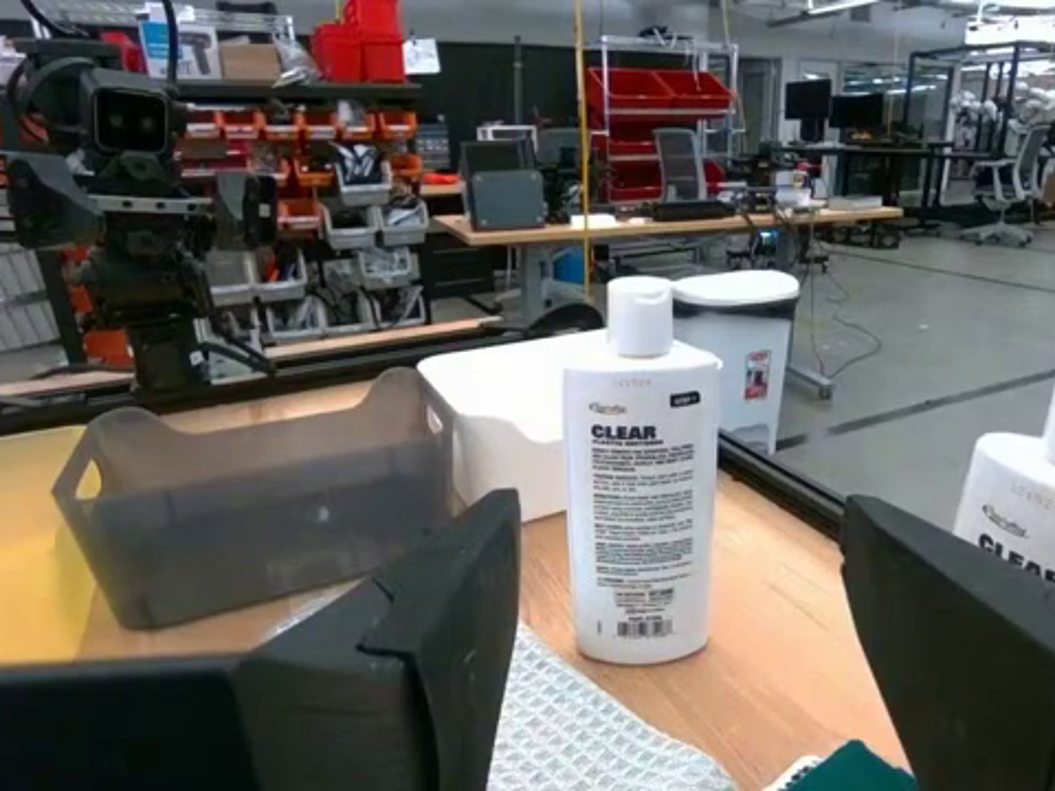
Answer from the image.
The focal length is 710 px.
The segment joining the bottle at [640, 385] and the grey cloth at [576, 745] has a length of 15 cm.
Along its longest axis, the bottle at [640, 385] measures 18 cm.
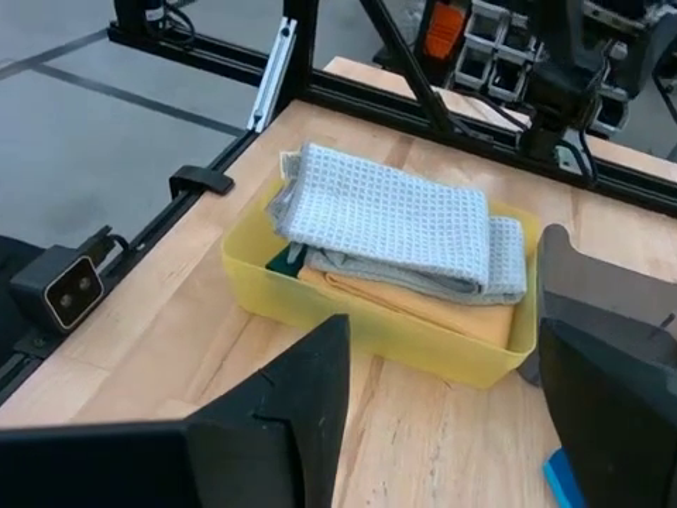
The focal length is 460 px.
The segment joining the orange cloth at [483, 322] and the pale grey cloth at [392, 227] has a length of 11 cm.
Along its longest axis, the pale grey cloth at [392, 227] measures 22 cm.
